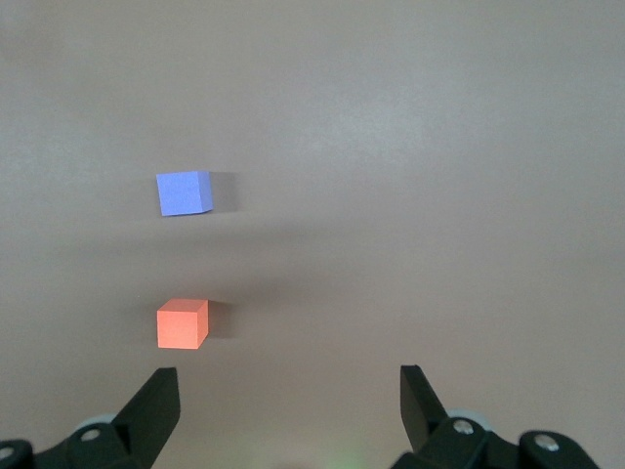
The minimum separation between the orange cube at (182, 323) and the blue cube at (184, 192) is 5.5 inches.
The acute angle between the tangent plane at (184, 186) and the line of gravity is 89 degrees.
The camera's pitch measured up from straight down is 9 degrees.
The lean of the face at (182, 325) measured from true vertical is 87 degrees.
